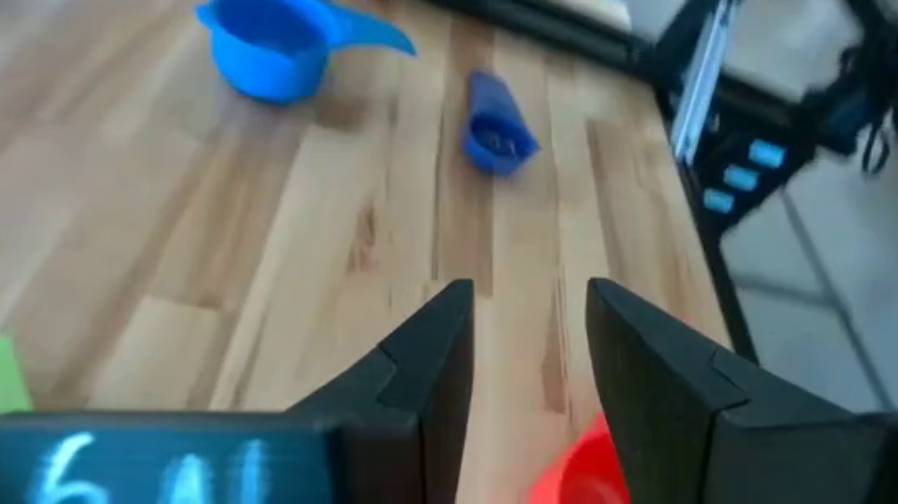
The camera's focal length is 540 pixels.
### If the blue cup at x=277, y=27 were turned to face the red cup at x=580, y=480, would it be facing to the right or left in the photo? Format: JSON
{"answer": "right"}

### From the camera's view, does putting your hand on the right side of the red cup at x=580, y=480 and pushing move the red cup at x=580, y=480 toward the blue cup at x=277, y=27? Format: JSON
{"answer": "yes"}

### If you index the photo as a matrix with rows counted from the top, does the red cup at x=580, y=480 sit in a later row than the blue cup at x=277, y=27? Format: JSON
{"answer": "yes"}

